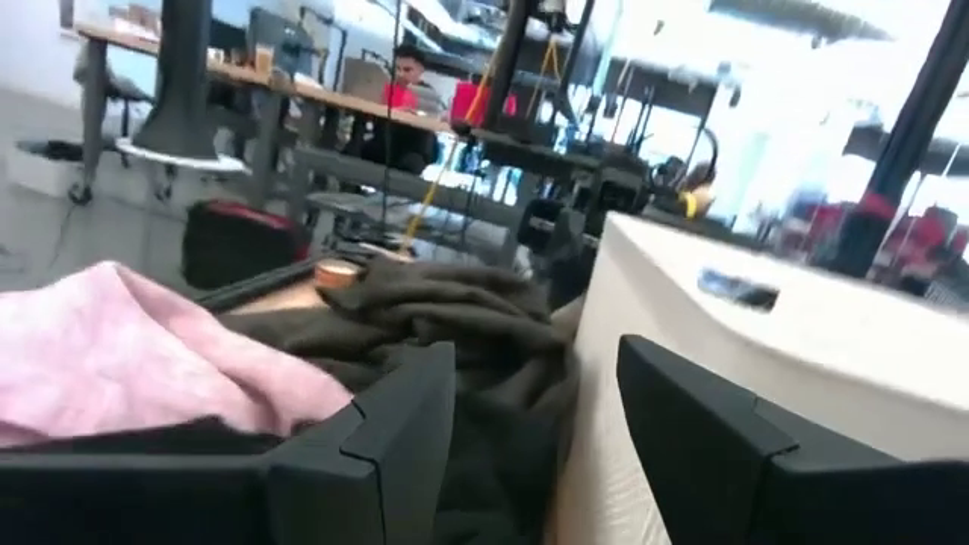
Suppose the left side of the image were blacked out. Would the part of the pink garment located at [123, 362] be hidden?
yes
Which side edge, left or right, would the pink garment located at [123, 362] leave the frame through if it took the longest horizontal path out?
right
